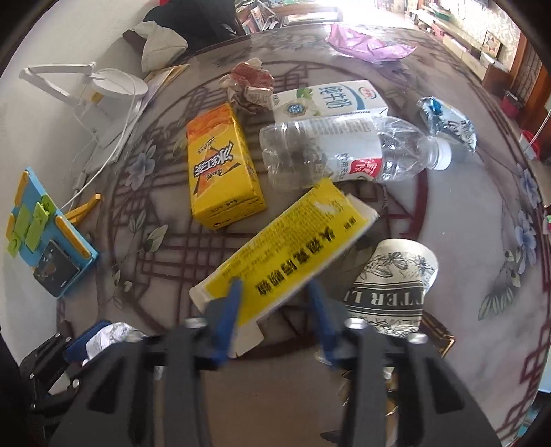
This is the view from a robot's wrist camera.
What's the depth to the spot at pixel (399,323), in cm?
9.3 cm
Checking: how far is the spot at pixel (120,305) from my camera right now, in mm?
201 mm
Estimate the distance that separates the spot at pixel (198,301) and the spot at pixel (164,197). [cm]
16.1 cm
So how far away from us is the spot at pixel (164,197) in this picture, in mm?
231 mm
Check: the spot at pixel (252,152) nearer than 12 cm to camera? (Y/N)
N
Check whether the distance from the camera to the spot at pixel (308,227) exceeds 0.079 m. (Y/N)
Y
